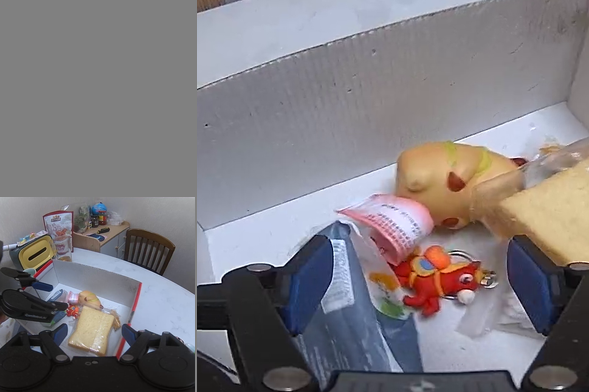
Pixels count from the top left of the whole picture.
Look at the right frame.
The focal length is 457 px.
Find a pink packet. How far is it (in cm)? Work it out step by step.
Location: (395, 224)
Edges: (368, 198), (418, 245)
Size in pixels = √((418 − 368)² + (245 − 198)²) = 69 px
True size ≈ 3.7 cm
Depth = focal length × true size / size in pixels = 457 × 3.7 / 69 = 24.5 cm
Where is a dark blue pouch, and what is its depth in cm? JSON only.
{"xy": [352, 315], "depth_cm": 17.7}
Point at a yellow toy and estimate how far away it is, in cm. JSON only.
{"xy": [450, 169], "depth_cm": 24.0}
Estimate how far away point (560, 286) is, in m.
0.102
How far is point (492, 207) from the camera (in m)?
0.231
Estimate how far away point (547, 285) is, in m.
0.104
